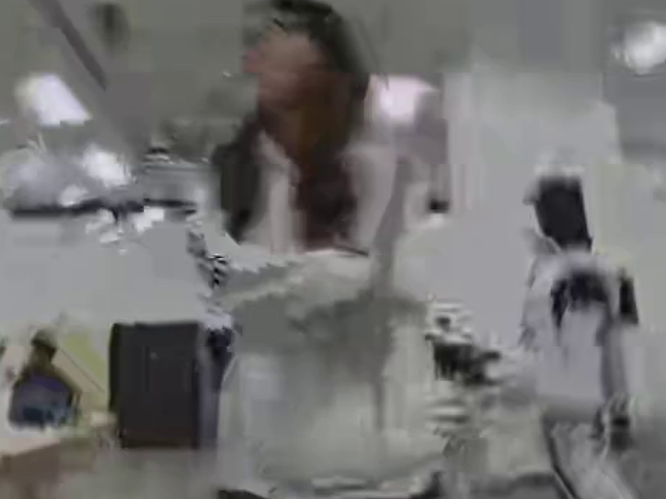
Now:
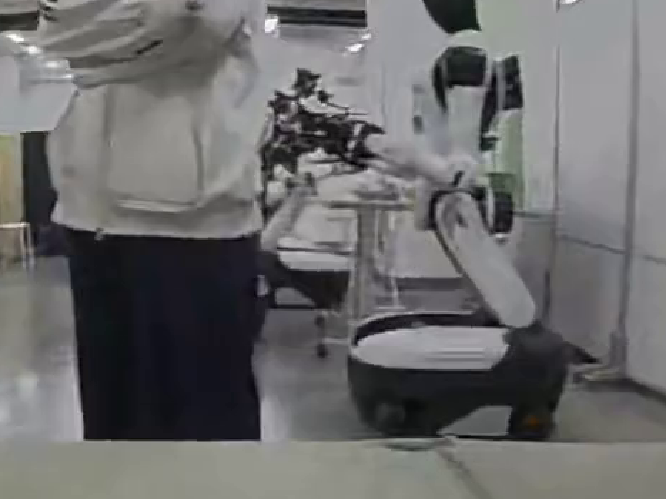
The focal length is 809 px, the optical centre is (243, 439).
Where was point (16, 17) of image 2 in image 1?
[104, 205]
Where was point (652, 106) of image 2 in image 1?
out of view
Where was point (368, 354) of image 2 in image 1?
out of view
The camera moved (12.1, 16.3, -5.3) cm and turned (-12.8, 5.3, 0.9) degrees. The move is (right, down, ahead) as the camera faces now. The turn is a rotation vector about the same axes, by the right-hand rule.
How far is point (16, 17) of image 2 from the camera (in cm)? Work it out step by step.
Match in image 1: (104, 205)
Lens distortion: too large to triangulate
Estimated depth ~ 667.1 cm
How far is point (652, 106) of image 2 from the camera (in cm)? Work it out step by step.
Match in image 1: out of view, so can't triangulate
Estimated depth ~ 281.7 cm
